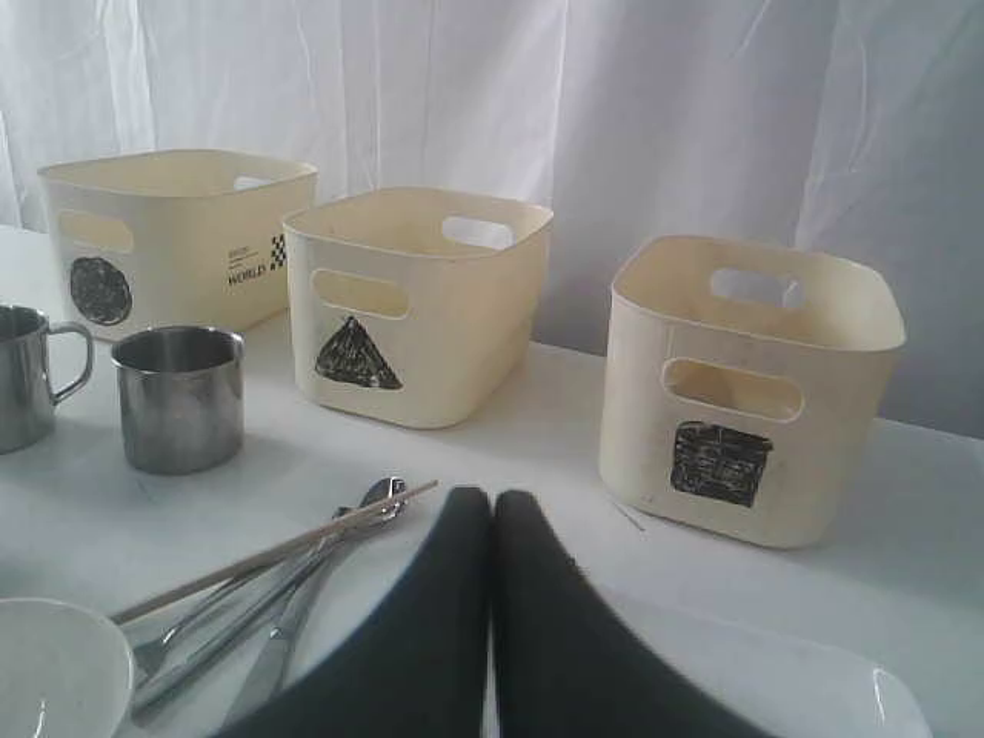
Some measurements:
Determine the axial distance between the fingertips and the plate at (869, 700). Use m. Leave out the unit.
0.184
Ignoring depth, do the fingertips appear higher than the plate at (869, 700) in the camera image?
yes
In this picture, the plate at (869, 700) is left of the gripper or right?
right
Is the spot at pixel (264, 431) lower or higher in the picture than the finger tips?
higher
